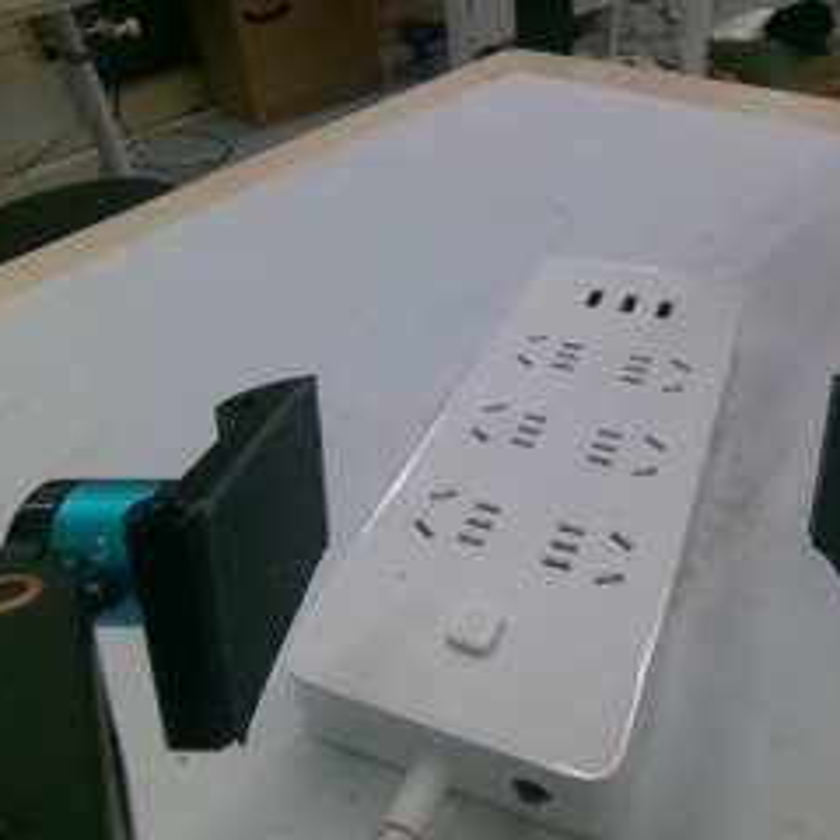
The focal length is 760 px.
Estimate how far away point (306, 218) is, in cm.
43.5
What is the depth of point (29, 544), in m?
0.08
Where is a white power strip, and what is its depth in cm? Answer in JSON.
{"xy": [474, 638], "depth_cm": 18.5}
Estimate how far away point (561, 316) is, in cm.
29.5
